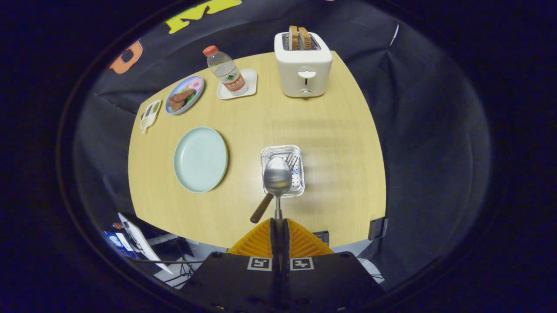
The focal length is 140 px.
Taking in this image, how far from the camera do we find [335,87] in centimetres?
35.7

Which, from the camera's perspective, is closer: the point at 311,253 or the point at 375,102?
the point at 311,253

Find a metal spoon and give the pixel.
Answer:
[277, 178]

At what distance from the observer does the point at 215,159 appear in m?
0.344

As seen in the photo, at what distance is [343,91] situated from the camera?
1.158ft

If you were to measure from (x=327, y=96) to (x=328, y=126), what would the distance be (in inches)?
4.52

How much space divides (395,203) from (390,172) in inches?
7.24

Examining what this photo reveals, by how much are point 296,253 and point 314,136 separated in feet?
1.002

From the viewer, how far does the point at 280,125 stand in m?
0.351

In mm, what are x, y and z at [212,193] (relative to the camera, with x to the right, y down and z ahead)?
(-191, 105, 336)

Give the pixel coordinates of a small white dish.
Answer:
[150,114]

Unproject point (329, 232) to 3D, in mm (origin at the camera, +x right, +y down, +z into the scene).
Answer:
(115, 209, 288)

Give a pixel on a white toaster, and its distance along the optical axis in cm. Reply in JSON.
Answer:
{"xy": [303, 65], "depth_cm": 21.4}

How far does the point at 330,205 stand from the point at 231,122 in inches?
14.27

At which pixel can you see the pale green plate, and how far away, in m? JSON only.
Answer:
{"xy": [200, 159], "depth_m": 0.350}

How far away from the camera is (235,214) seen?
1.055 feet

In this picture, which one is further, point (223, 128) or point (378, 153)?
point (223, 128)

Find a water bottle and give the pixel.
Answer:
(225, 70)

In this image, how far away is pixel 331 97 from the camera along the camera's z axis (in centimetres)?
35.3

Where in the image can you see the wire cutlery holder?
[299, 188]

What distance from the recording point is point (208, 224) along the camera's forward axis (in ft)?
1.060

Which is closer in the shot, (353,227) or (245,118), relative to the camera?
(353,227)

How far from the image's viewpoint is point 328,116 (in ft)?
1.129
